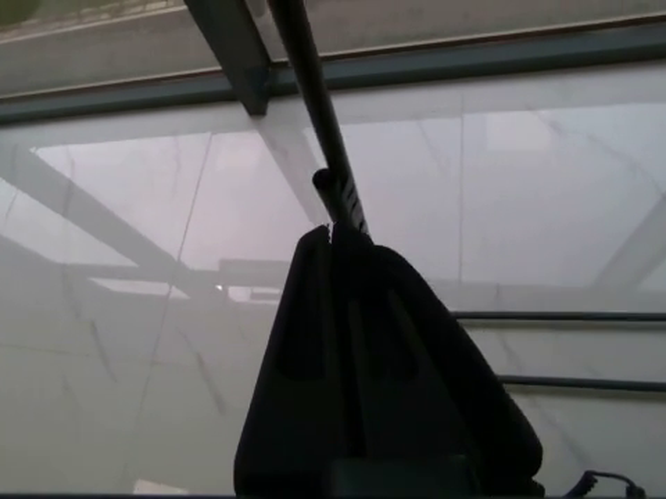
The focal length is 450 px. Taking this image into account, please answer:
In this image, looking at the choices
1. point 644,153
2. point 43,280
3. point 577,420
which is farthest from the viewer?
point 43,280

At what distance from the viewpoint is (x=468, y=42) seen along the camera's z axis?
129.7 cm

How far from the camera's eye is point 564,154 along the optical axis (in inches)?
46.69

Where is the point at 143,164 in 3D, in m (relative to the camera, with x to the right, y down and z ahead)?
(-0.635, -0.286, 1.462)

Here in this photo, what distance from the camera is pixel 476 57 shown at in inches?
50.47

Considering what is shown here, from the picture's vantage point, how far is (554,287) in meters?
1.071

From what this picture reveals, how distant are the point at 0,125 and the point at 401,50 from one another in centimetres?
158.7

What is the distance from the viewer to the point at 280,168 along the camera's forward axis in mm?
1345

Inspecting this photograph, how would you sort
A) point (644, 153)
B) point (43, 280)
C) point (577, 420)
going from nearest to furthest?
point (577, 420) → point (644, 153) → point (43, 280)

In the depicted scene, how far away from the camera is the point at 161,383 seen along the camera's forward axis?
115.4cm

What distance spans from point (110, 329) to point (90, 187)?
0.528m

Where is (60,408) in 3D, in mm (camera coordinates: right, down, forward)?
(-757, 443, 1183)

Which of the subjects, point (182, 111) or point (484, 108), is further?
point (182, 111)

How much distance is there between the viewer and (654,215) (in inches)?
42.83

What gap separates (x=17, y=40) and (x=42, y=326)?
948 millimetres

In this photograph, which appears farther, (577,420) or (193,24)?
(193,24)

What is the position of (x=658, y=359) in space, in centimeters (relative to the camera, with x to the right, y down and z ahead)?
(65.9, 22.5, 97.6)

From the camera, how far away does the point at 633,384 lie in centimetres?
95.5

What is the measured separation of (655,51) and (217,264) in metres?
1.254

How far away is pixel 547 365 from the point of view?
3.317 ft

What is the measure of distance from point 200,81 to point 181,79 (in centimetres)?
7.6

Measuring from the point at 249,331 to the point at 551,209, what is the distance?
80.7 cm
